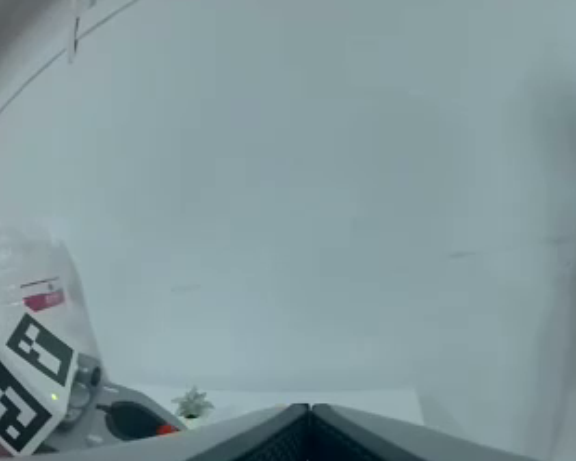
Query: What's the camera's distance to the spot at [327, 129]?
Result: 26.3 in.
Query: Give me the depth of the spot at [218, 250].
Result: 29.6 in.
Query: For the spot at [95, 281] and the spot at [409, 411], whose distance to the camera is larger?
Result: The spot at [95, 281].
